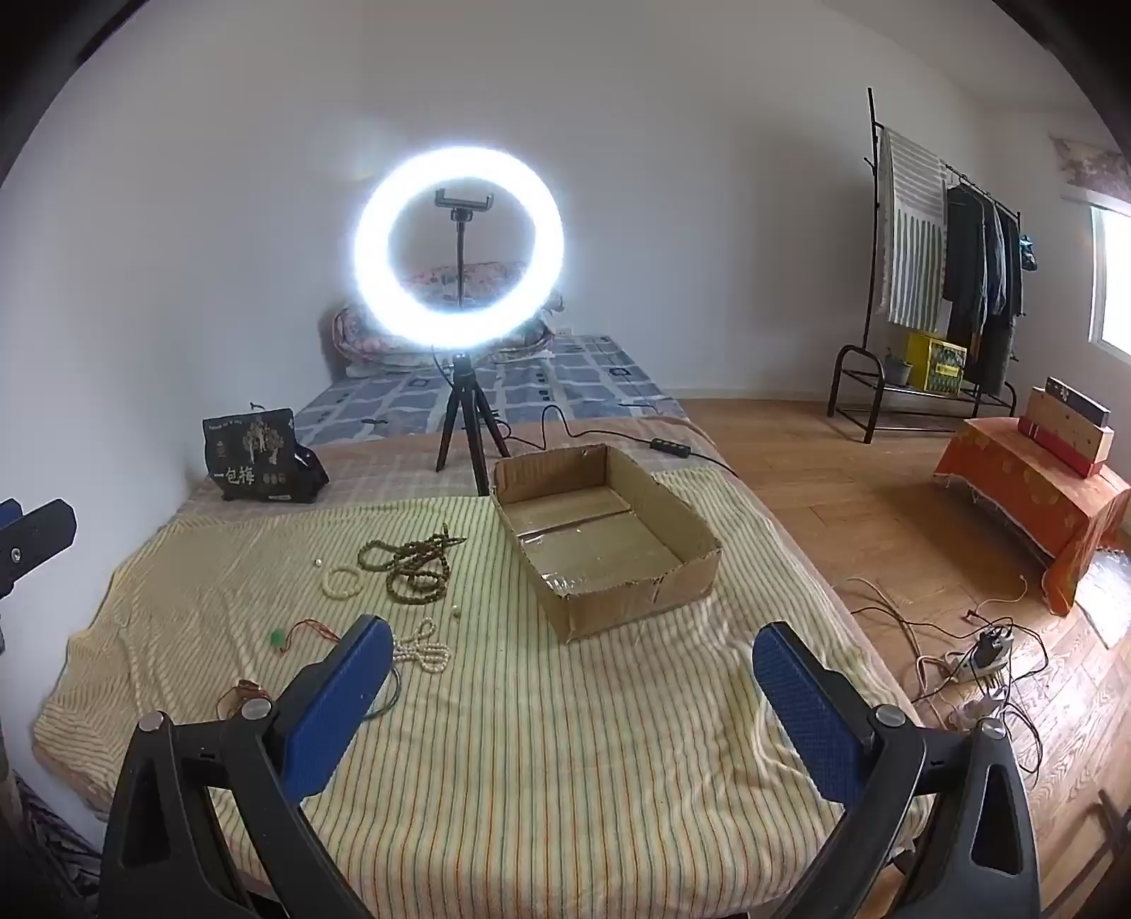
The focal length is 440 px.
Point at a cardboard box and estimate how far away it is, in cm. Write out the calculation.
Position in the image: (610, 547)
Edge pixels: (521, 556), (684, 501)
Size in the image = √((684 − 521)² + (556 − 501)²) = 172 px
Physical size ≈ 18.7 cm
Depth = focal length × physical size / size in the image = 440 × 18.7 / 172 = 47.8 cm
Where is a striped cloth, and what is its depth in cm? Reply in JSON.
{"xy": [622, 770], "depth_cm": 26.6}
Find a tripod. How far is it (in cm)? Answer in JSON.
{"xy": [469, 396], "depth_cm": 58.7}
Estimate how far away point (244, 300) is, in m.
0.745
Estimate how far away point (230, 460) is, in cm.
56.9
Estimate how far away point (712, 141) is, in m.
1.366
